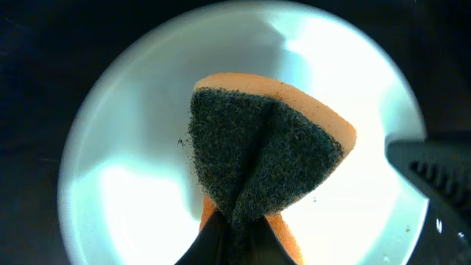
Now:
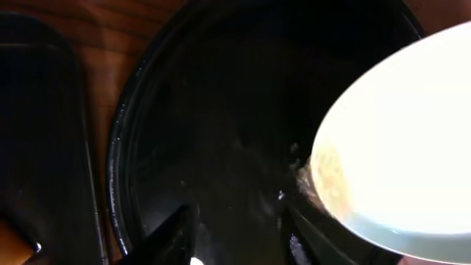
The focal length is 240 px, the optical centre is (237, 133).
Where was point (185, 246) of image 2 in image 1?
on the gripper
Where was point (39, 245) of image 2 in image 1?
out of view
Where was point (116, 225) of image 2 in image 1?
out of view
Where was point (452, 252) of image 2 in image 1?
out of view
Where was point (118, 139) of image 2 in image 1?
out of view
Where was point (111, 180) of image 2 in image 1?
out of view
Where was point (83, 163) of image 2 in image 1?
out of view
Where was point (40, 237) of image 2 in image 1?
out of view
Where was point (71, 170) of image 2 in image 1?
out of view
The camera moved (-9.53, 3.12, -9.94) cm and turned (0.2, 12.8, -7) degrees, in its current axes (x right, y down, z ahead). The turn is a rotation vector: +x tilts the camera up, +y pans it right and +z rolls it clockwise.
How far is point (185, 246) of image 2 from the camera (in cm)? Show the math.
Same point in image 1: it moves with the camera, so can't triangulate
Depth by eye ≈ 8.3 cm
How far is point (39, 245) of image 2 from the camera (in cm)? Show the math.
Same point in image 1: out of view, so can't triangulate
Depth by eye ≈ 17.3 cm
